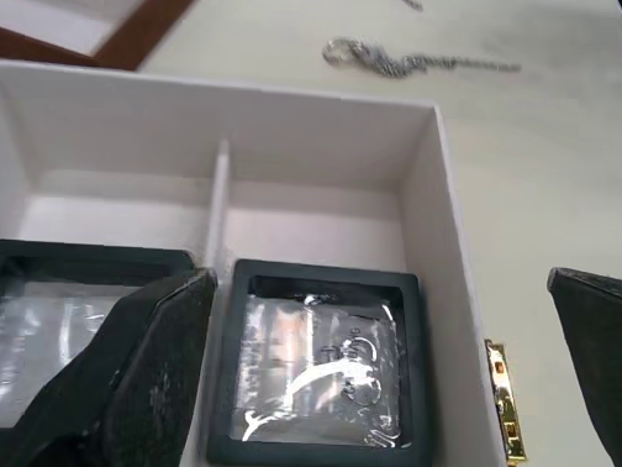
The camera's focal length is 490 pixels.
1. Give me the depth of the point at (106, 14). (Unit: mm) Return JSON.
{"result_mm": 264}
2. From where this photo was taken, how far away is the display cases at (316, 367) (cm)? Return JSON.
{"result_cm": 17.2}
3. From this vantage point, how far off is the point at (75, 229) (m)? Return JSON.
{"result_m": 0.194}
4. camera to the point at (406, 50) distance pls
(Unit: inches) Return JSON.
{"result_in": 11.5}
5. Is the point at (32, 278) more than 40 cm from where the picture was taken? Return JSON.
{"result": false}
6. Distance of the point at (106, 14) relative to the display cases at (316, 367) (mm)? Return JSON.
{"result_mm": 218}
